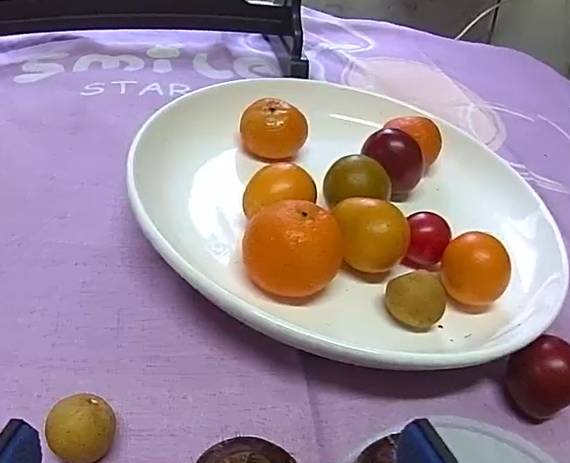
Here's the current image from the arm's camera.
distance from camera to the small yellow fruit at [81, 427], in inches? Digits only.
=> 6.1
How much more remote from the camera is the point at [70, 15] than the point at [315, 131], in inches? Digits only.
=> 2.8
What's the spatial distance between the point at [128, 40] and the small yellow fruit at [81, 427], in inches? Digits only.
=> 16.3
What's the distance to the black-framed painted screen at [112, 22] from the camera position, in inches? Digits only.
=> 17.4
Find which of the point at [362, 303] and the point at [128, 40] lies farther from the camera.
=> point at [128, 40]
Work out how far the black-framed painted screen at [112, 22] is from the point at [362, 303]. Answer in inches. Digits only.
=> 14.5
